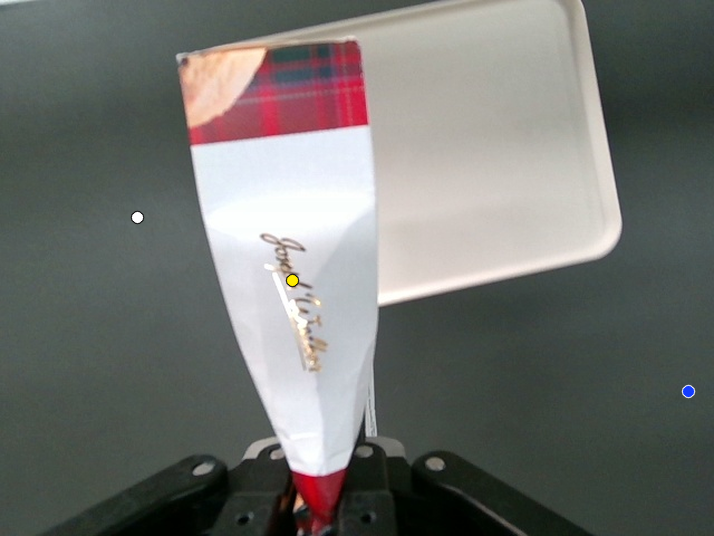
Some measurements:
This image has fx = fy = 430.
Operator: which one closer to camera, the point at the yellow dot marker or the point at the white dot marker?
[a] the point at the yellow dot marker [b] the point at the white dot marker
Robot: [a] the point at the yellow dot marker
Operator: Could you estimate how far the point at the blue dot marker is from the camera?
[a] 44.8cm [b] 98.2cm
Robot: [a] 44.8cm
